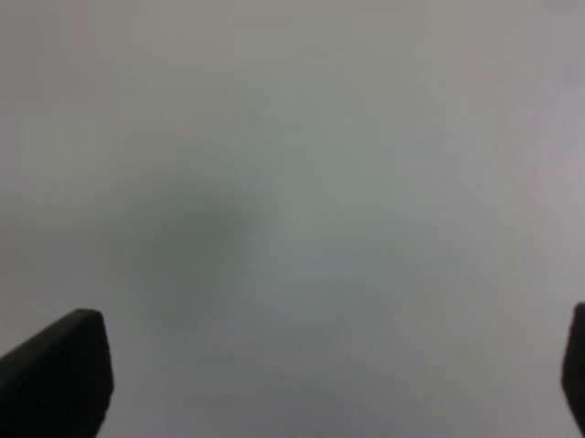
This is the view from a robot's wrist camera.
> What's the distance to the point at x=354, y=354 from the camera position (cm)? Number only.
20.9
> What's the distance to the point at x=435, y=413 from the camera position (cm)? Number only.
21.2
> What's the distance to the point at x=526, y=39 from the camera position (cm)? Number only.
20.5
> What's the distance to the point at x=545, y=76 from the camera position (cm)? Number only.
20.7
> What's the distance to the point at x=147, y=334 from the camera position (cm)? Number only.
21.5
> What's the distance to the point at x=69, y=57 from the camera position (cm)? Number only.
20.8
